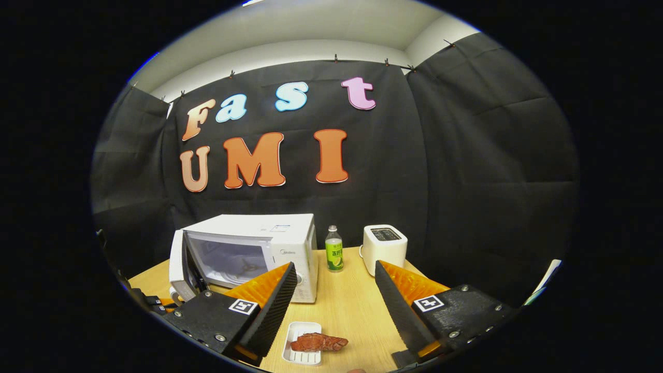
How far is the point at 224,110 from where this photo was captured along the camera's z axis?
0.723 metres

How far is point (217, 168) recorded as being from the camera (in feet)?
2.457

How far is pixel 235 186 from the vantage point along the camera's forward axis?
775 mm

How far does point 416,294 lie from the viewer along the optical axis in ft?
0.262

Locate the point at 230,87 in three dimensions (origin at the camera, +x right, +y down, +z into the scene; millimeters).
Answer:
(-661, -754, 712)

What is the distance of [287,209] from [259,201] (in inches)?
6.26

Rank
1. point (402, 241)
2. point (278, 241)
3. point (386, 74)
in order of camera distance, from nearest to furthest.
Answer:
1. point (278, 241)
2. point (402, 241)
3. point (386, 74)

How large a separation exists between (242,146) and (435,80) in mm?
1255

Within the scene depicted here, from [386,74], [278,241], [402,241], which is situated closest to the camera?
[278,241]

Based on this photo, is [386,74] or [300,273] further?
[386,74]

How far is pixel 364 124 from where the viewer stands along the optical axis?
81.5 centimetres

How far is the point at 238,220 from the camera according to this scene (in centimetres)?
49.9

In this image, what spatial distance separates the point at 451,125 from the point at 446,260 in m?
0.837

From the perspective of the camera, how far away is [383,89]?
2.693 feet

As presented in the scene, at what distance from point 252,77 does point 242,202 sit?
90.7cm

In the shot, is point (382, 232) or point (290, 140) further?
point (290, 140)

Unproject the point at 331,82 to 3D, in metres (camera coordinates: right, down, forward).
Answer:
(-0.009, -0.731, 0.796)

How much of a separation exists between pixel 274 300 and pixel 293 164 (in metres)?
0.768

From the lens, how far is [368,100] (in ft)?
2.674

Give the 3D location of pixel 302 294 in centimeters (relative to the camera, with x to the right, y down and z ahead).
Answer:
(-8.1, 30.9, 34.8)

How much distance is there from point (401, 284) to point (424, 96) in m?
1.185

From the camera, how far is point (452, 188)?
703 millimetres

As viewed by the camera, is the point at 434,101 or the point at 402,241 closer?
the point at 402,241
